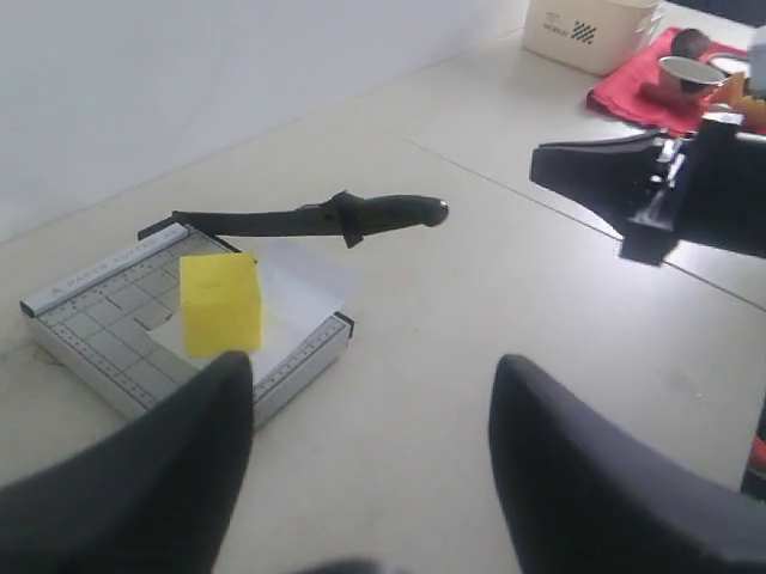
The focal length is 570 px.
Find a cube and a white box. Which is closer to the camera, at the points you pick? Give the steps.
Cube: at (220, 304), depth ≈ 45.5 cm
White box: at (591, 30), depth ≈ 120.2 cm
Comparison: 45.5 < 120.2
Closer: cube
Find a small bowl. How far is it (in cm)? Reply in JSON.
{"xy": [688, 77], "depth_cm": 114.6}
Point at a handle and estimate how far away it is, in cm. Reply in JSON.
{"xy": [401, 213], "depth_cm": 43.6}
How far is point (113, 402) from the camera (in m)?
0.47
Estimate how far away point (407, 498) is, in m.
0.45
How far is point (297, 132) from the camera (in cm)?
86.2
